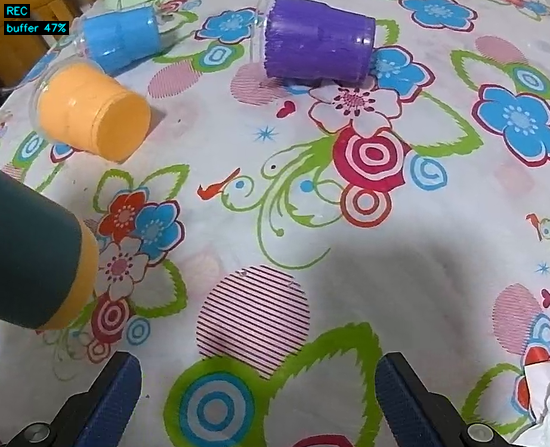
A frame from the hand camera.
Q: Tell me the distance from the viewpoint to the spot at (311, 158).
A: 9.0 in.
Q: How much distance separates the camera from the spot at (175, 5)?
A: 16.3 in.
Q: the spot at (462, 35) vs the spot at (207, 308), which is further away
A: The spot at (462, 35).
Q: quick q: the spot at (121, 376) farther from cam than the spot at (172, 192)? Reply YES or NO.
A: NO.
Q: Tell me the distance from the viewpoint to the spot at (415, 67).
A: 10.4 in.
